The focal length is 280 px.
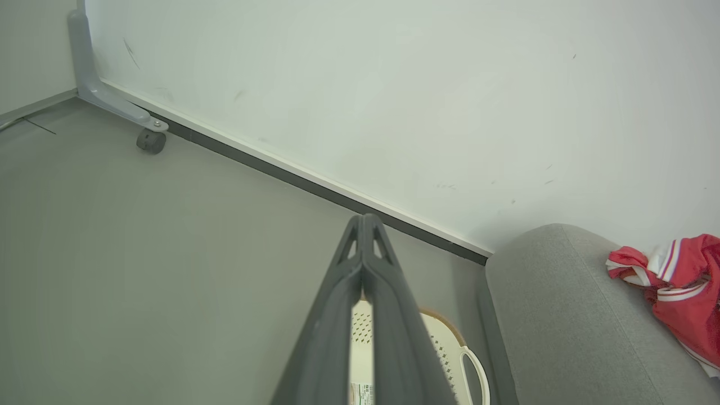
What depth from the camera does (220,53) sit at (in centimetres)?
56.9

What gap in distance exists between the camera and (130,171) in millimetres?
571

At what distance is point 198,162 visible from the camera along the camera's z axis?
67.0 cm

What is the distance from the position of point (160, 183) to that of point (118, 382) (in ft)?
1.30

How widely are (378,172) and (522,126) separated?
34.9cm

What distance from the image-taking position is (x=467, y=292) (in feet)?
2.58

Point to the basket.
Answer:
[449, 355]

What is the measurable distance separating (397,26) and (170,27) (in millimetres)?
471

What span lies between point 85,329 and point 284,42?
602 mm

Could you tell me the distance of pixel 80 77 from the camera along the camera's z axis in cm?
53.7

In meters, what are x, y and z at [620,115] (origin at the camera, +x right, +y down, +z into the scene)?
(0.566, -0.216, 0.574)

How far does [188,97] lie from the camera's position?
63.4 cm

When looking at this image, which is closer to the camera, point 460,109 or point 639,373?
point 639,373

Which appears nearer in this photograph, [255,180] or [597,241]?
[597,241]

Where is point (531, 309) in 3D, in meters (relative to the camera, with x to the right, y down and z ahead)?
(0.347, 0.197, 0.550)

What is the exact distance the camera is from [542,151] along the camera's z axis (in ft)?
2.11

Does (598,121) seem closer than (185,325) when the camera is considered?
No

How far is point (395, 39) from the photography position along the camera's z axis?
1.742 feet
